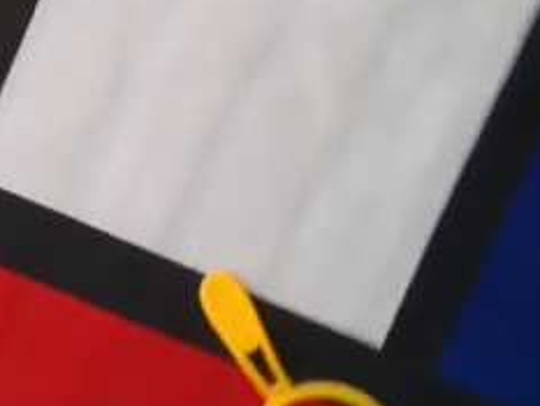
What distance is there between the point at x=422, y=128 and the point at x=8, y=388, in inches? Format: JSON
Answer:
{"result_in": 7.1}
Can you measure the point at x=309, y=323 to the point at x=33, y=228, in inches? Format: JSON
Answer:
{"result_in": 4.2}
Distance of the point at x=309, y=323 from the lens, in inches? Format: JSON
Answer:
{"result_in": 15.3}
